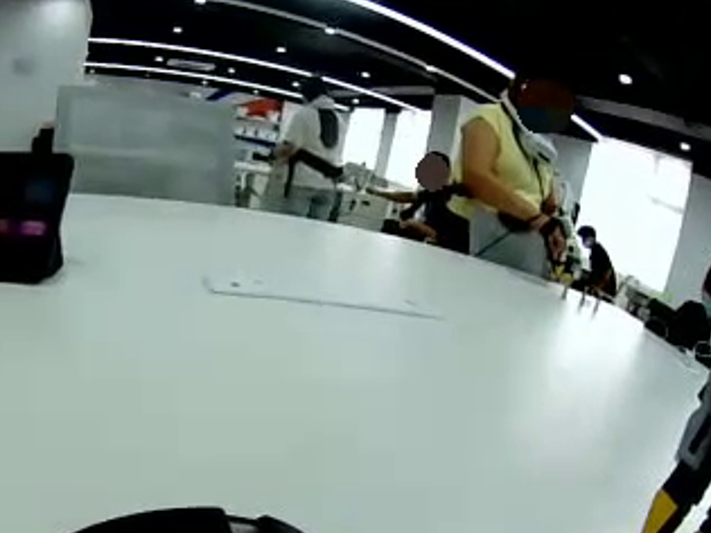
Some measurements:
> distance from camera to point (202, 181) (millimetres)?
Approximately 1173 mm.
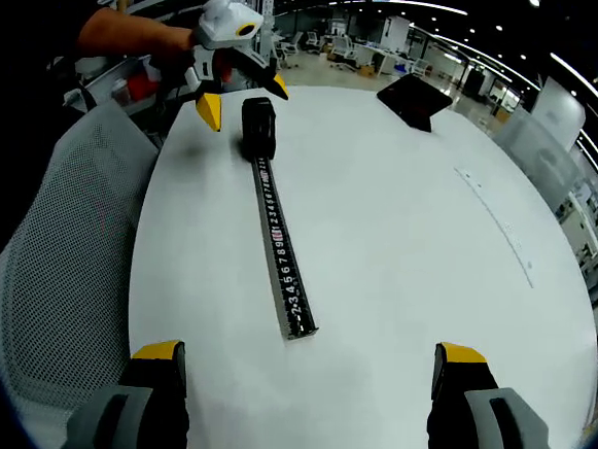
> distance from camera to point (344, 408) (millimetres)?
Approximately 130 mm.
